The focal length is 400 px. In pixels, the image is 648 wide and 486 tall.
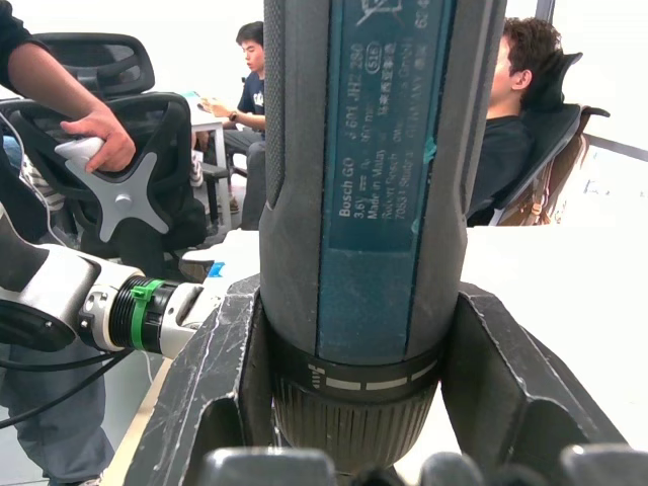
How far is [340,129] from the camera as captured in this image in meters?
0.057

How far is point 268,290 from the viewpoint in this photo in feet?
0.230

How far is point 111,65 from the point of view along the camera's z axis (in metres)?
1.045

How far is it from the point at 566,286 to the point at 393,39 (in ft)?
1.688

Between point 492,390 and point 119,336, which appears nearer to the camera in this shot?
point 492,390

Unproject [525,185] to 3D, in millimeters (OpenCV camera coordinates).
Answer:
(522, -133, 1032)

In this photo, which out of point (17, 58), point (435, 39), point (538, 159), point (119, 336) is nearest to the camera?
point (435, 39)

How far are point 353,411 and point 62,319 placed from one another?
1.002ft

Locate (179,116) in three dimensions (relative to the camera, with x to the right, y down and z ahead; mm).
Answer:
(-422, -348, 1153)

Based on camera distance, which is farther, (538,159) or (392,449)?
(538,159)

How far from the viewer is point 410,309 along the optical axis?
0.066 metres

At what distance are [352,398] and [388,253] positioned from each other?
2.9 centimetres

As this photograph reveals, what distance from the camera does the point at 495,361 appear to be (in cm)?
6.3

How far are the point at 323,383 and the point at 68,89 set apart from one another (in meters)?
0.850

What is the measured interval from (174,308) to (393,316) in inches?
10.70

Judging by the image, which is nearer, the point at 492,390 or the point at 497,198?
the point at 492,390

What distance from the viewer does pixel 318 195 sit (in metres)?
0.060

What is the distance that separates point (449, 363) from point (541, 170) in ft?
3.610

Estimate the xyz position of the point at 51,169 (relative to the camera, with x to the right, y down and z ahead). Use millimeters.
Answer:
(-791, -194, 1140)

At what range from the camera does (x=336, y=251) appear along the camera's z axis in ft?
0.203

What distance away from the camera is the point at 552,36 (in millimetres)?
1023

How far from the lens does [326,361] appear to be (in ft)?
0.229

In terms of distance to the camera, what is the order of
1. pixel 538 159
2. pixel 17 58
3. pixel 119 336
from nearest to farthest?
1. pixel 119 336
2. pixel 17 58
3. pixel 538 159
